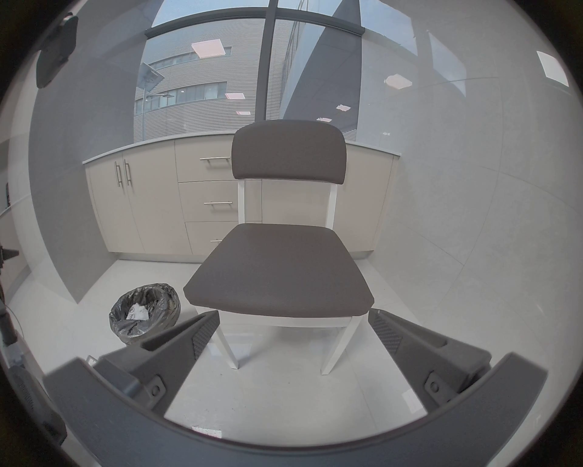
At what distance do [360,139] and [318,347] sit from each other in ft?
4.87

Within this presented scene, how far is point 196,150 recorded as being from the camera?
0.64 meters

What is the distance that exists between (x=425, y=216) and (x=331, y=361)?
0.78 meters

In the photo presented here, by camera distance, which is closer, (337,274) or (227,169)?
(337,274)

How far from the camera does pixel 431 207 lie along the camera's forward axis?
1.996 feet

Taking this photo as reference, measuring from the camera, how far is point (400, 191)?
2.659 ft

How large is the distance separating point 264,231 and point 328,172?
0.29m

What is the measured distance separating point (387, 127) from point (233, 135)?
96.4 centimetres

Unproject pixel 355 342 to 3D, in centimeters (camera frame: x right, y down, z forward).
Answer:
(28.0, 47.8, 58.0)

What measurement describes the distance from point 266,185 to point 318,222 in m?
0.37

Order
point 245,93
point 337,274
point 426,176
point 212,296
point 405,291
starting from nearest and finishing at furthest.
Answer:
point 212,296
point 337,274
point 426,176
point 405,291
point 245,93

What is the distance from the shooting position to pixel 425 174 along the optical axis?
62.1 cm

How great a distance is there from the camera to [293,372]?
466 millimetres

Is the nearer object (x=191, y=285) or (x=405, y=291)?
(x=191, y=285)

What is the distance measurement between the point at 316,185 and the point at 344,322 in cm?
68.9

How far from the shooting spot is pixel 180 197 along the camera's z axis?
72.5 cm

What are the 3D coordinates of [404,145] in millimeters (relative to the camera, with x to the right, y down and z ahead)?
(661, -513, 720)

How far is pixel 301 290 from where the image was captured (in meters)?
0.27

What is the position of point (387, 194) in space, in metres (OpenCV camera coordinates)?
(0.611, -0.248, 0.888)

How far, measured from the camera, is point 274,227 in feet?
1.79

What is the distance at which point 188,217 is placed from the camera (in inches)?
30.80

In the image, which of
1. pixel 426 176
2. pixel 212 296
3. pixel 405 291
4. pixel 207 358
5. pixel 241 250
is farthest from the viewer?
pixel 405 291
